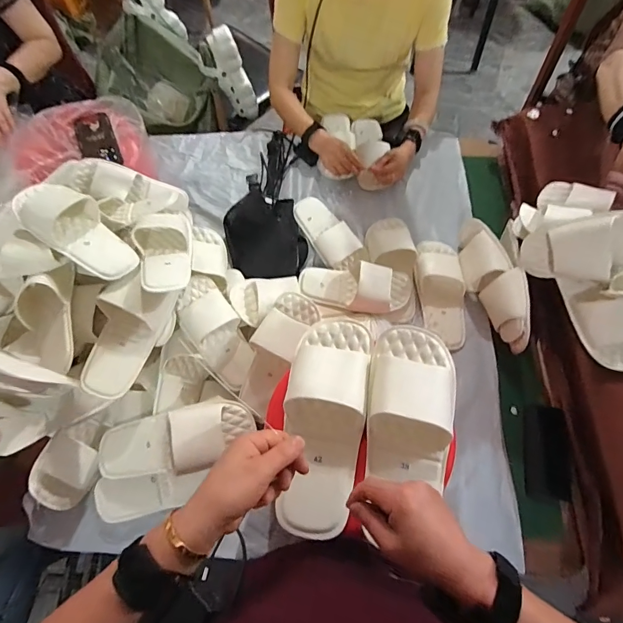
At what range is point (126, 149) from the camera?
0.868 meters

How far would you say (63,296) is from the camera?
26.07 inches

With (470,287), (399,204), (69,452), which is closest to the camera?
(69,452)

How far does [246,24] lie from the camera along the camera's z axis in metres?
2.173

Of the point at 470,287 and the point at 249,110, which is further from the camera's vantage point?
the point at 249,110

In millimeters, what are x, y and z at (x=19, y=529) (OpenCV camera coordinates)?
(-590, 440, 782)

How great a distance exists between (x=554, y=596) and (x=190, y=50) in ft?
5.307

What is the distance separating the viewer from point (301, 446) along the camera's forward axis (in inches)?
15.14

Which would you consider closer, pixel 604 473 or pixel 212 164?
pixel 604 473

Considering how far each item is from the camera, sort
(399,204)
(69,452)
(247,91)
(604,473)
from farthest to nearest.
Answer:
(247,91) > (399,204) > (69,452) > (604,473)

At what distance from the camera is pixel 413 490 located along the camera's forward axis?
373 millimetres

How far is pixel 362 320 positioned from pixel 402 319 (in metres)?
0.085

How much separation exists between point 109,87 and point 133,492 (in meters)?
1.358

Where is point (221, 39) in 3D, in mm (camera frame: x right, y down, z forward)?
(-265, -798, 1138)

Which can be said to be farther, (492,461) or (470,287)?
(470,287)

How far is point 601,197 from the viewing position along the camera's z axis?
0.727 metres

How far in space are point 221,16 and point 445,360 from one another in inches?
96.96

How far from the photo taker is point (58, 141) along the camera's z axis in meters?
0.859

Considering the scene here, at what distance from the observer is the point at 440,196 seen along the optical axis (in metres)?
0.948

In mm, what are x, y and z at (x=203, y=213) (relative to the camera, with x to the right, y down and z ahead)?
(-259, -235, 933)

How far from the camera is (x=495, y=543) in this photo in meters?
0.660

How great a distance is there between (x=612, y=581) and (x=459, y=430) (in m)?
0.291

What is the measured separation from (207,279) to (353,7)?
0.750 meters
